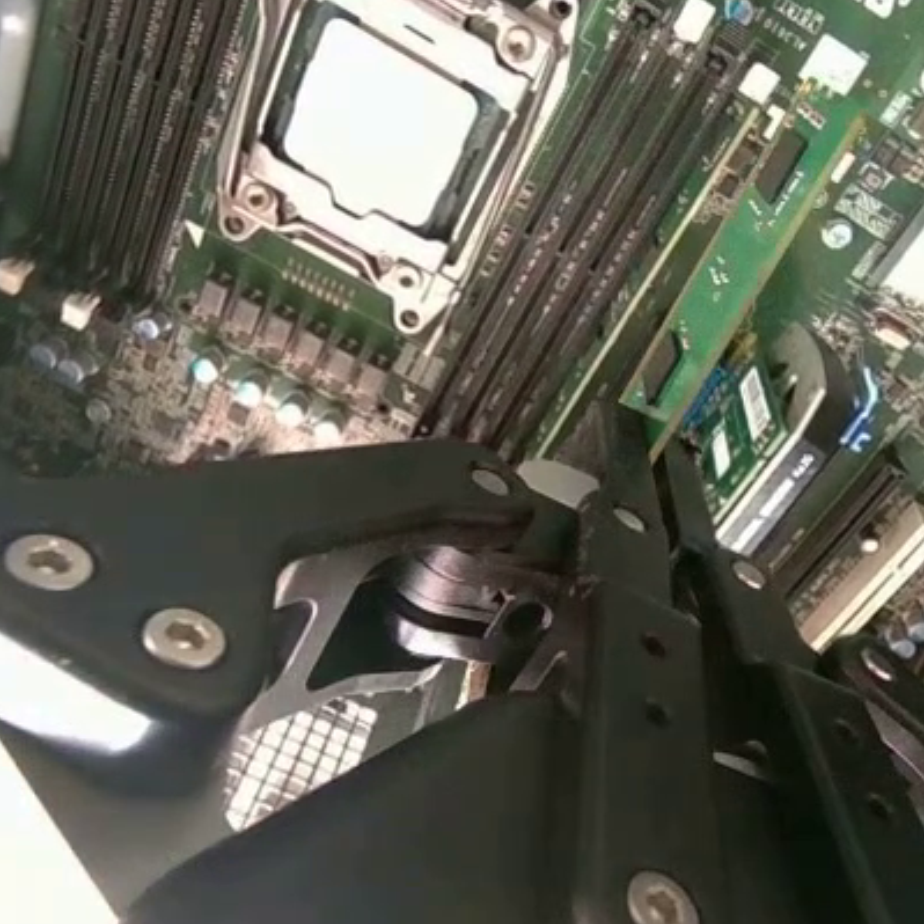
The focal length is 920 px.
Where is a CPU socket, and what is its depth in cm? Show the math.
Location: (387, 126)
Opposite edges: (242, 95), (524, 170)
Size in the image = sqrt((524 - 242)^2 + (170 - 95)^2) = 292 px
Real size: about 7.7 cm
Depth = focal length * real size / size in the image = 920 * 7.7 / 292 = 24.3 cm
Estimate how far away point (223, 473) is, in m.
0.094
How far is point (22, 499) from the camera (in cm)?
7.8
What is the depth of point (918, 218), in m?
0.243
